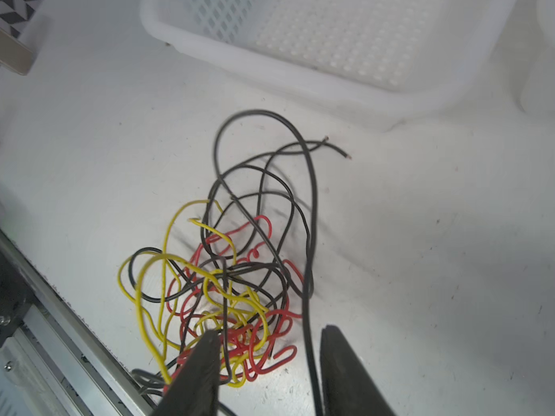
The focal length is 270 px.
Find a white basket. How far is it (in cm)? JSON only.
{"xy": [366, 28], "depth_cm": 29.4}
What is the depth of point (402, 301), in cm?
21.1
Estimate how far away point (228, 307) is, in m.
0.227
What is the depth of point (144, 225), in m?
0.318
